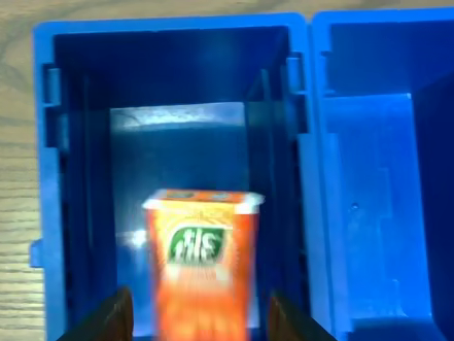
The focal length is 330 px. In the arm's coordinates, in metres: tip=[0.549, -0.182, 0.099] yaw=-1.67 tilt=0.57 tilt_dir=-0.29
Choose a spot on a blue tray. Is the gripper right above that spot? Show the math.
Blue tray: pixel (180, 32)
Going straight down, the gripper lands at: (187, 279)
Offset right in the image ≈ -0.005 m
Offset up in the image ≈ 0.094 m
Image right, in the arm's axes = (cos(yaw), sin(yaw)) = (cos(-1.67), sin(-1.67)) = (-0.099, -0.995)
Image up, in the arm's axes = (-sin(yaw), cos(yaw)) = (0.995, -0.099)
Move = offset right × image right + offset up × image up = -0.005 × (-0.099, -0.995) + 0.094 × (0.995, -0.099) = (0.094, -0.004) m
Target = tip + move = (0.549, -0.182) + (0.094, -0.004) = (0.643, -0.186) m
Distance to move = √(0.094² + (-0.004)²) = 0.094 m
Lined up (within 0.02 m)? 0.094 ≥ 0.02, so no
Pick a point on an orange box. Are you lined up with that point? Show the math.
Orange box: pixel (202, 269)
Going straight down, the gripper lands at: (187, 279)
Offset right in the image ≈ 0.007 m
Offset up in the image ≈ 0.004 m
Image right, in the arm's axes = (cos(yaw), sin(yaw)) = (cos(-1.67), sin(-1.67)) = (-0.099, -0.995)
Image up, in the arm's axes = (-sin(yaw), cos(yaw)) = (0.995, -0.099)
Move = offset right × image right + offset up × image up = 0.007 × (-0.099, -0.995) + 0.004 × (0.995, -0.099) = (0.003, -0.007) m
Target = tip + move = (0.549, -0.182) + (0.003, -0.007) = (0.552, -0.189) m
Distance to move = √(0.003² + (-0.007)²) = 0.008 m
Lined up (within 0.02 m)? 0.008 < 0.02, so yes
